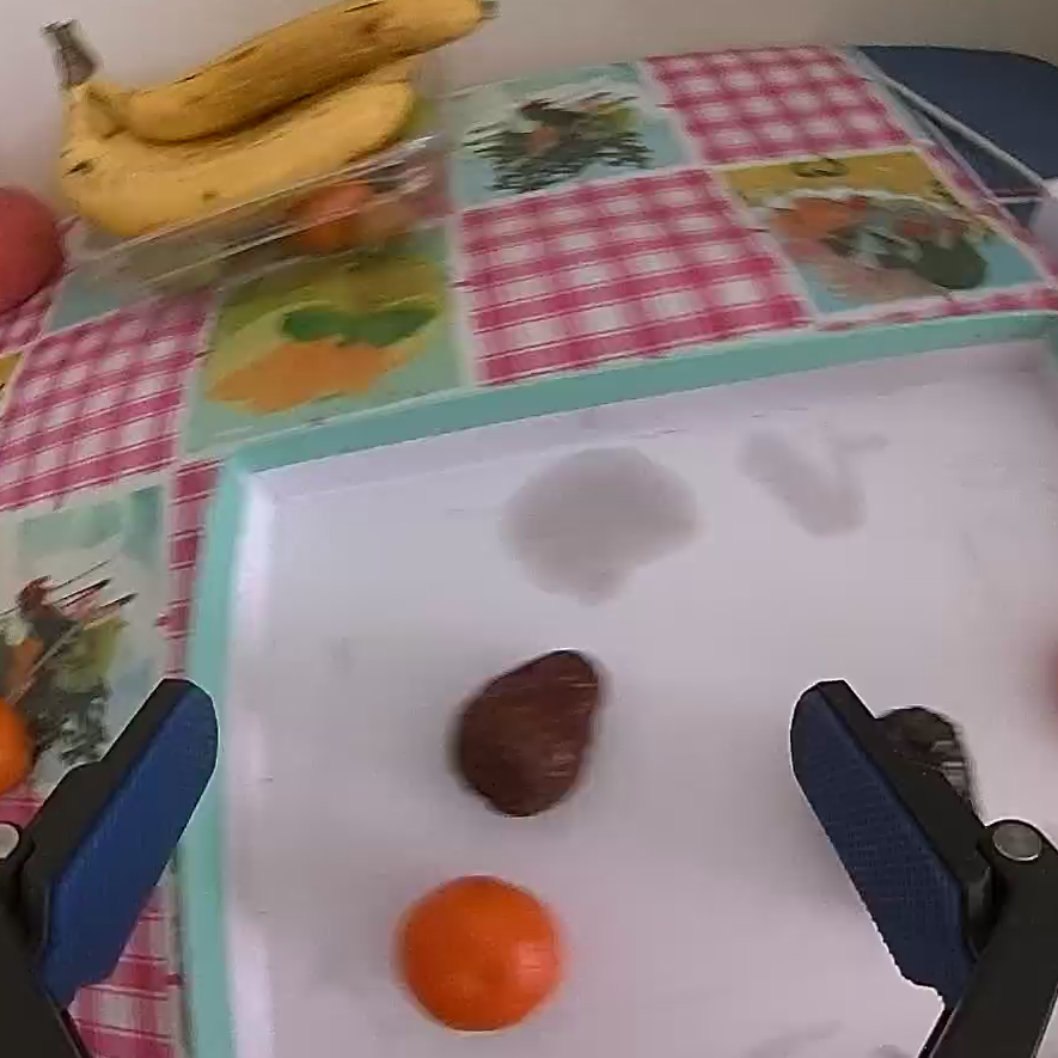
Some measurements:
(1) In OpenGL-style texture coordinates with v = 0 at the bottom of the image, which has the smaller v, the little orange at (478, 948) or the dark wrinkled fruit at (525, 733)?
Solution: the little orange
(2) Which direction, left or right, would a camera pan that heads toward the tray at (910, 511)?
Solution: right
